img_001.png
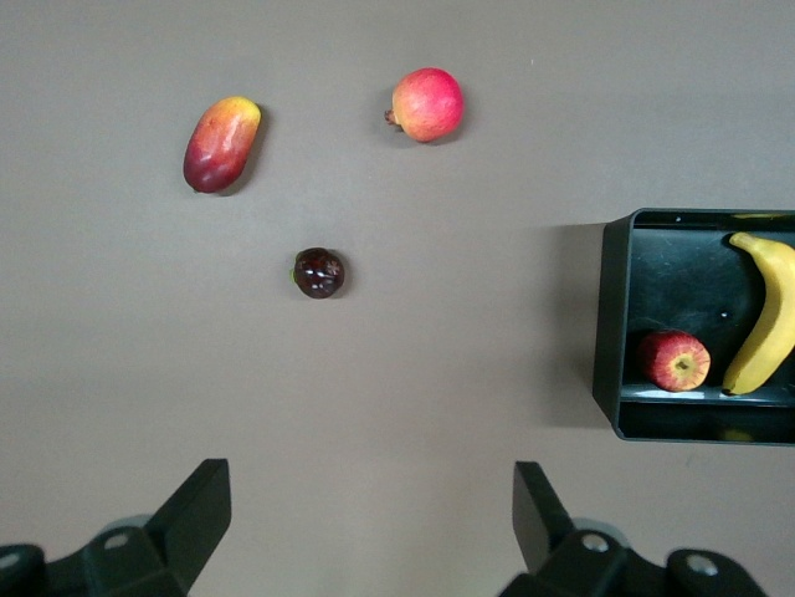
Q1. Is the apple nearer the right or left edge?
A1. right

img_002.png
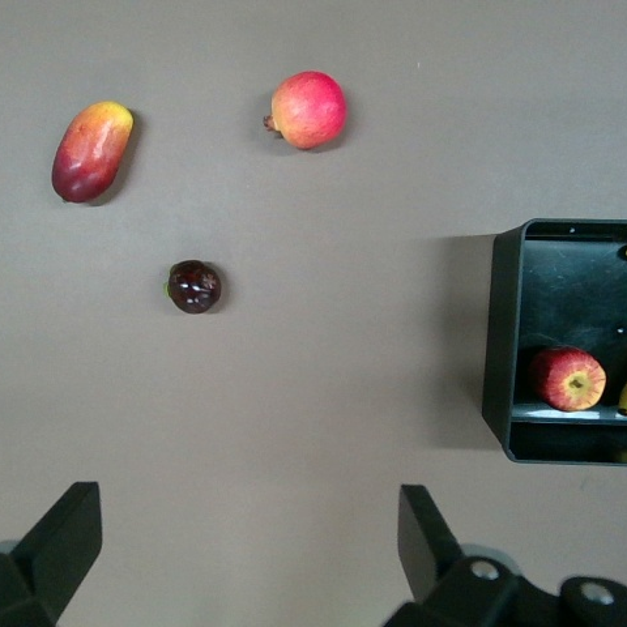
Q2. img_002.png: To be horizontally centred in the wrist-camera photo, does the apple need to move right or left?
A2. left

